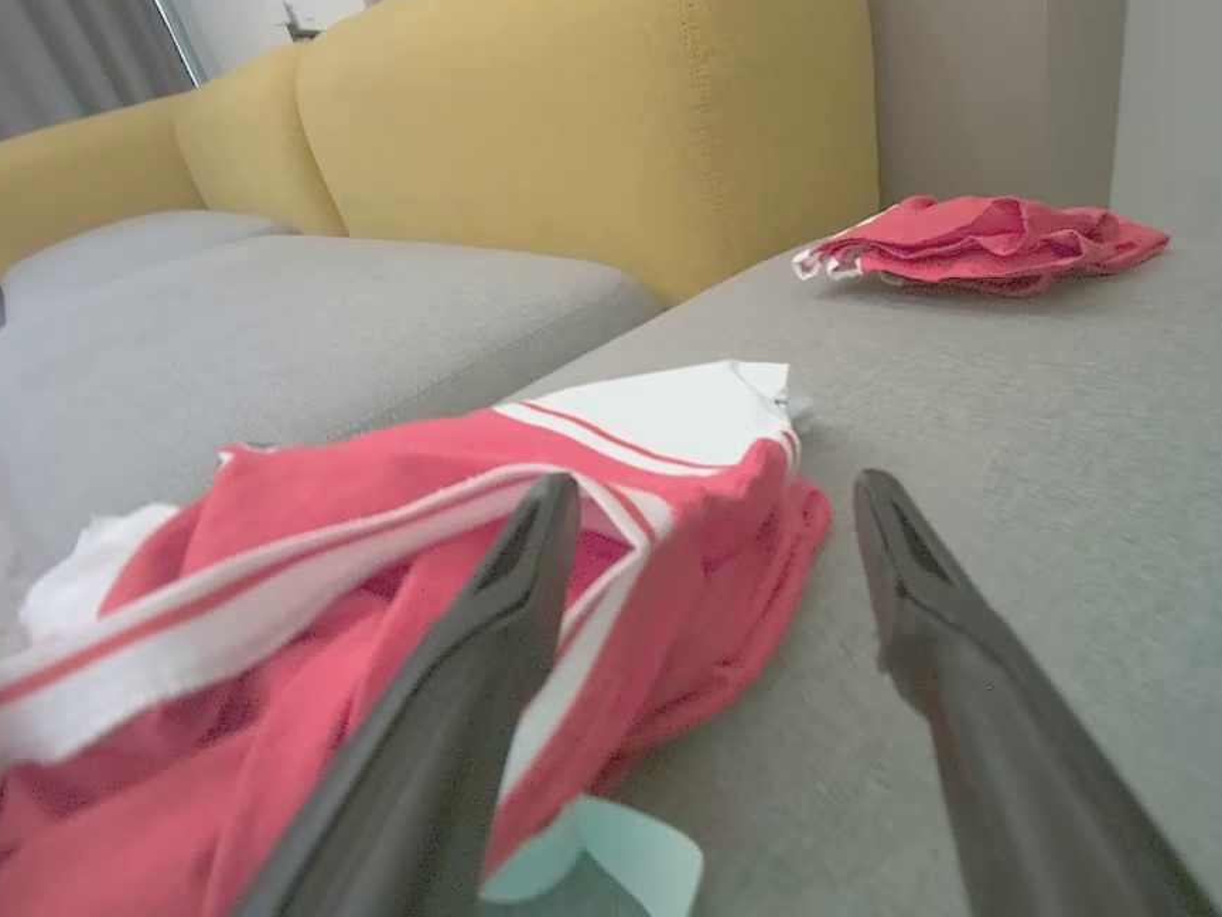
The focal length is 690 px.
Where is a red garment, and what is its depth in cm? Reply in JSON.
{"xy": [997, 246], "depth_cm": 36.9}
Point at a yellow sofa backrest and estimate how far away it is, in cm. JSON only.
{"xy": [594, 101], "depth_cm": 72.6}
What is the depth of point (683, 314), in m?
0.491
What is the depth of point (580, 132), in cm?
76.4
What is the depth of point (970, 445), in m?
0.284
